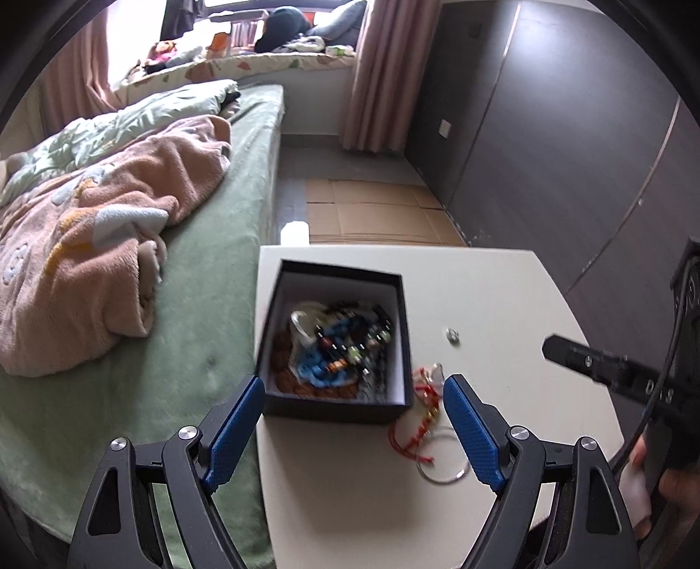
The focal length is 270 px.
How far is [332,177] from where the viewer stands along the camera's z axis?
1.289 m

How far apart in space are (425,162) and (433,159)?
0.346ft

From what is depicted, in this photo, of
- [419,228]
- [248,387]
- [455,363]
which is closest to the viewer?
[248,387]

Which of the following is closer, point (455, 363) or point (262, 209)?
point (455, 363)

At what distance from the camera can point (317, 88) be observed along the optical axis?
3.910 ft

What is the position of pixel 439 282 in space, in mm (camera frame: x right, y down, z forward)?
(104, -26, 312)

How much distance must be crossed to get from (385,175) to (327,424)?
1457 millimetres

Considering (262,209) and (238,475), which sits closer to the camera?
(238,475)

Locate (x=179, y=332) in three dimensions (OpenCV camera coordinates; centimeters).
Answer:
(-16.7, 2.7, 22.1)

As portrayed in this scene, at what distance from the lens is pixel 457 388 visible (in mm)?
99

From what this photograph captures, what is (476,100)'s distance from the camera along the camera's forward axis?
83.3 centimetres

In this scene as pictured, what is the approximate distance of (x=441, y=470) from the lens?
18.4 cm

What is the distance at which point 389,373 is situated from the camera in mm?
202

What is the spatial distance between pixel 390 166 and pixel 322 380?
5.173 feet

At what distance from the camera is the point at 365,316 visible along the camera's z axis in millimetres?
230

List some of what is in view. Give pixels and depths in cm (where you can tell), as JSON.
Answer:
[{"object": "black open box", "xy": [337, 394]}, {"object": "thin silver bangle", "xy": [444, 473]}, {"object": "red cord bracelet", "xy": [416, 420]}, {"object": "dark wardrobe wall", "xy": [569, 131]}, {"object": "small silver ring", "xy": [452, 336]}, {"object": "bed", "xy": [197, 307], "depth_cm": 24.1}]

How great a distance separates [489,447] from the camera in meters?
0.067

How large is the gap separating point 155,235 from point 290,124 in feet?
5.014
